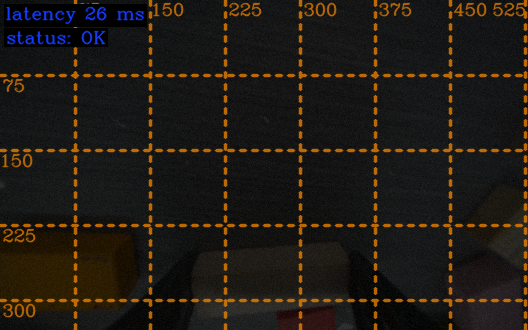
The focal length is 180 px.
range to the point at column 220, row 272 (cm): 8.2
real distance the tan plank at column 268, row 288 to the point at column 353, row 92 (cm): 9.1
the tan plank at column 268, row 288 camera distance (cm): 8.4
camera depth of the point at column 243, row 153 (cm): 8.5
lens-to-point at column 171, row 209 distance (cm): 8.8
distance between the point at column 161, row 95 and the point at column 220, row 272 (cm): 7.6
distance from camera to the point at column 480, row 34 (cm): 8.2
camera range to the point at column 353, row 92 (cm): 8.3
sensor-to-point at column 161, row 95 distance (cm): 7.7
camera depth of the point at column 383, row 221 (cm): 10.0
